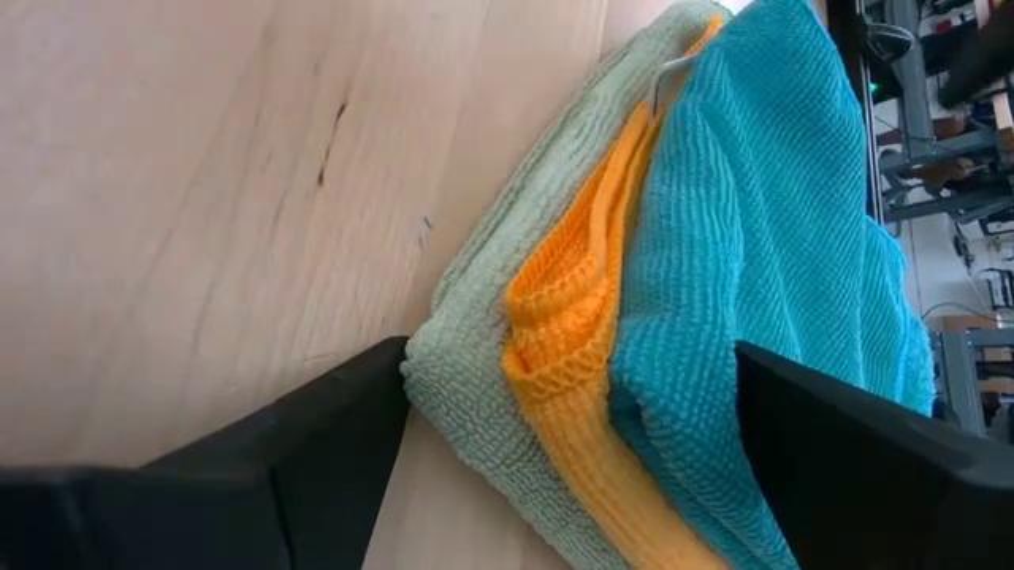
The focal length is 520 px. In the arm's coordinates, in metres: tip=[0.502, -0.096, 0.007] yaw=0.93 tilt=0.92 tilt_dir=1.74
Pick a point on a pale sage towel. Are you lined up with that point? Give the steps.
Pale sage towel: pixel (461, 368)
Spot straight below the gripper: (558, 373)
Offset right in the image ≈ -0.023 m
Offset up in the image ≈ 0.000 m
Image right, in the arm's axes = (cos(yaw), sin(yaw)) = (cos(0.93), sin(0.93)) = (0.598, 0.802)
Image up, in the arm's axes = (-sin(yaw), cos(yaw)) = (-0.802, 0.598)
Move = offset right · image right + offset up · image up = -0.023 · (0.598, 0.802) + 0.000 · (-0.802, 0.598) = (-0.014, -0.018) m
Goal = tip + move = (0.502, -0.096) + (-0.014, -0.018) = (0.488, -0.114) m
Distance to move = √((-0.014)² + (-0.018)²) = 0.023 m
Lined up (within 0.02 m)? 0.023 ≥ 0.02, so no
